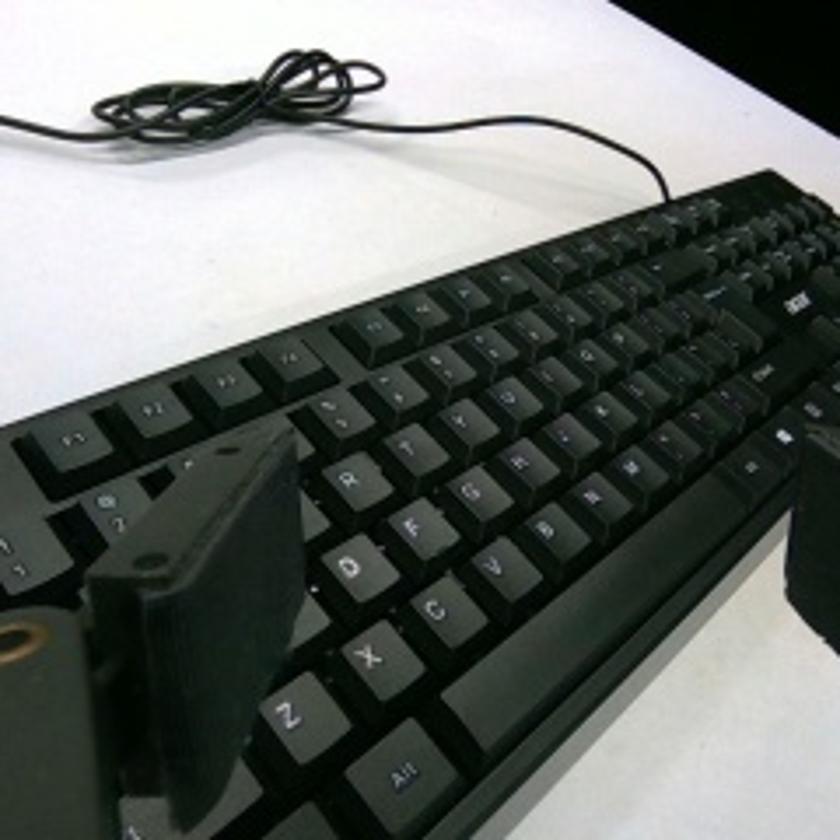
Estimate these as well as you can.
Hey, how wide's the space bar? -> 1.5 cm
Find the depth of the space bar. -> 15.8 cm
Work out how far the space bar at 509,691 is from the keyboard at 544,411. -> 8.5 cm
